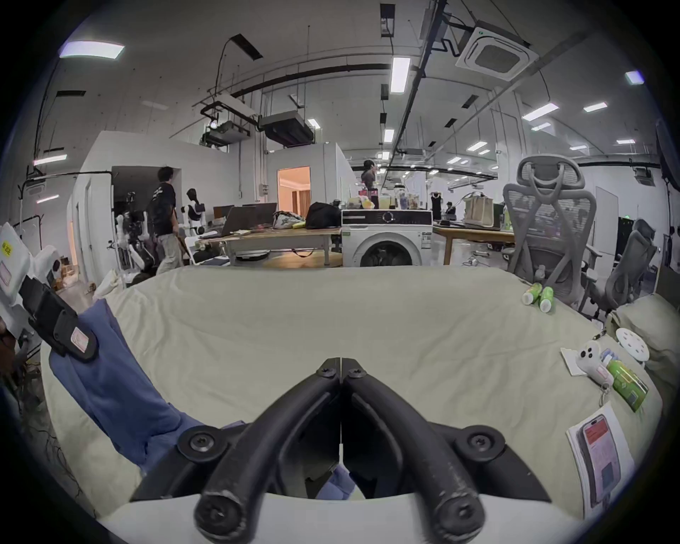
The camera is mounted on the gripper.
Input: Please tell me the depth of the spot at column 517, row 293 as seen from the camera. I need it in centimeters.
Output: 54.2 cm
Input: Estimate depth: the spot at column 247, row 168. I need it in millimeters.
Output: 5140 mm
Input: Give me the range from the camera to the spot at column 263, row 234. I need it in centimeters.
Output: 112.1 cm
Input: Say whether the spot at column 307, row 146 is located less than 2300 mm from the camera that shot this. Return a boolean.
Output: False
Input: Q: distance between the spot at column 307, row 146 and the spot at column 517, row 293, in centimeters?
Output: 646.1 cm
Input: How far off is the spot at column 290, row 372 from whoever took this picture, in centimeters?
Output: 30.9 cm
